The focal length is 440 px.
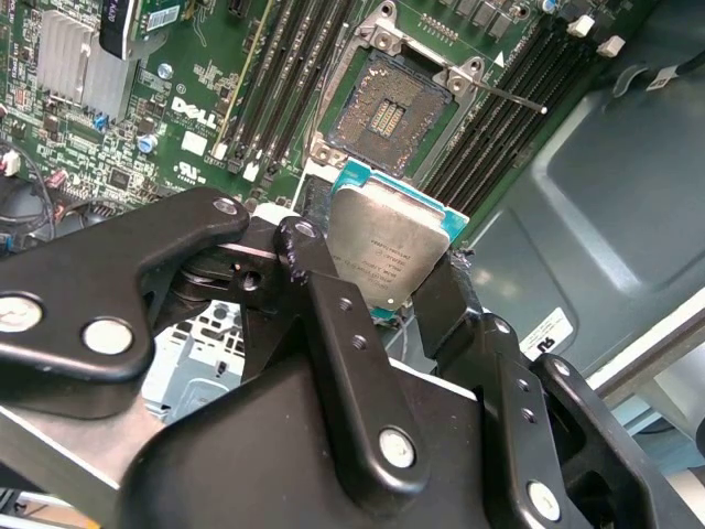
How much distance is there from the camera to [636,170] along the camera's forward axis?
19.7 centimetres

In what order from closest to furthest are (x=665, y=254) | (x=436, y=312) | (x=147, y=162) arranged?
(x=436, y=312) → (x=665, y=254) → (x=147, y=162)

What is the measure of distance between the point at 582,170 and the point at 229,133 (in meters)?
0.20

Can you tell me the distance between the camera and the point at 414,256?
146 mm

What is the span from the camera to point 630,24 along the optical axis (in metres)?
0.22

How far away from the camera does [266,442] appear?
0.203 feet

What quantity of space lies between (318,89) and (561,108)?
5.46 inches

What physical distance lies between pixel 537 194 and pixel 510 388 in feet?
0.62

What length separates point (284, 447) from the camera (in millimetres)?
62

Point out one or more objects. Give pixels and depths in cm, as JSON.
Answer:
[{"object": "cpu", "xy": [389, 245], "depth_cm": 14.3}]

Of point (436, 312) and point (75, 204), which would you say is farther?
point (75, 204)

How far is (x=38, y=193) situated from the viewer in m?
0.28

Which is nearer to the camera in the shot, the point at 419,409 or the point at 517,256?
the point at 419,409

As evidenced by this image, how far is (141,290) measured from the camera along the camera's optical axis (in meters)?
0.07

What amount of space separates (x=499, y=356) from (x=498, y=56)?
7.58 inches

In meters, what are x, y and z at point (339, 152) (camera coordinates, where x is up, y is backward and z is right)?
(0.065, -0.260, -0.007)

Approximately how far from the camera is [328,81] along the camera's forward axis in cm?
23.8

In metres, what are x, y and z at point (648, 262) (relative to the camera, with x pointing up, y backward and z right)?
(0.000, -0.172, 0.118)
